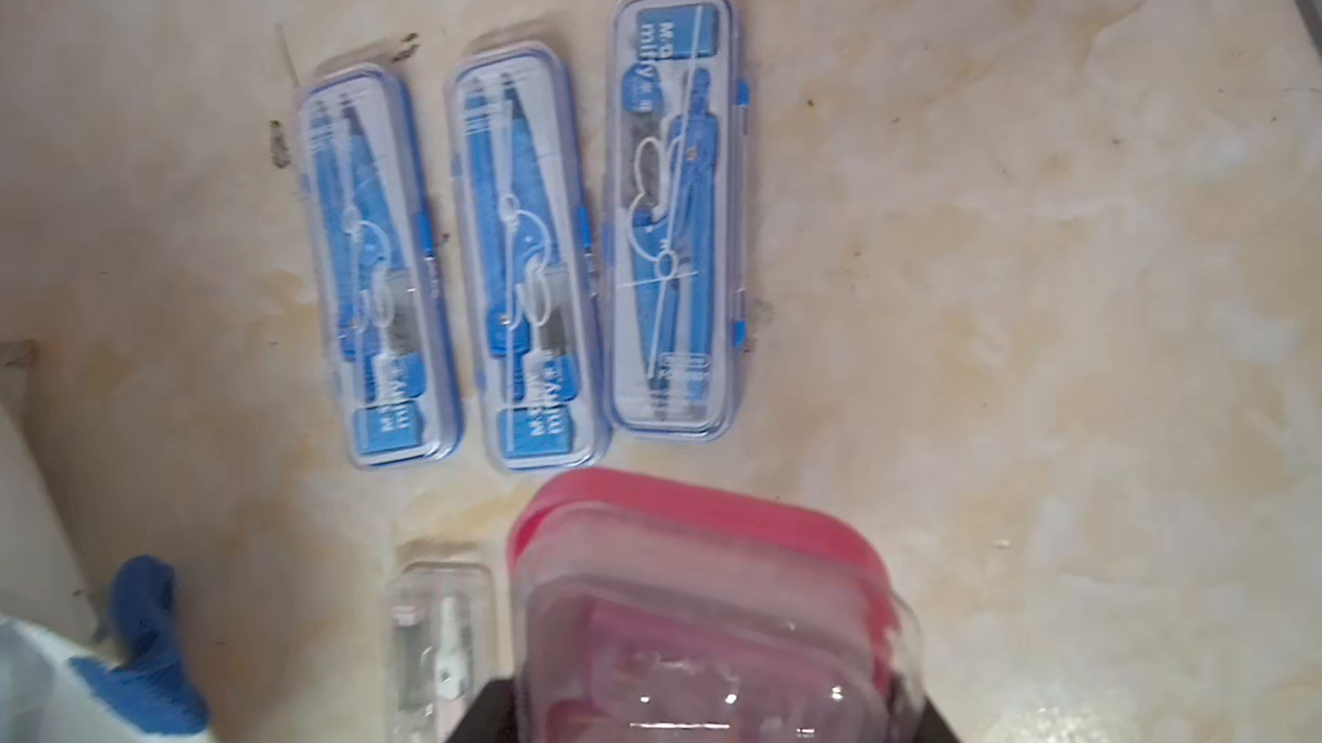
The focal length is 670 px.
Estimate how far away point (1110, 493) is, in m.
0.232
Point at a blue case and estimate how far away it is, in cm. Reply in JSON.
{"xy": [378, 278], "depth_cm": 28.5}
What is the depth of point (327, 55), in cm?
30.9
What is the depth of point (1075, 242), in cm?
23.5
